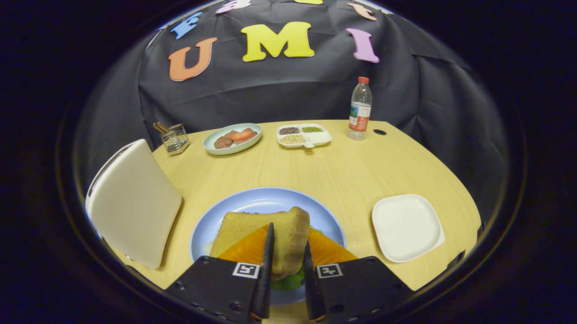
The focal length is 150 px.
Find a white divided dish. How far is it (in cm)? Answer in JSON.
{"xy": [315, 138], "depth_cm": 42.7}
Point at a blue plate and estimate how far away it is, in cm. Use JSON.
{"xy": [261, 200], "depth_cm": 22.8}
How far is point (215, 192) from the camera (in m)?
0.260
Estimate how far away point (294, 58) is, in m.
0.521
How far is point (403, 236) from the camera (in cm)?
14.4
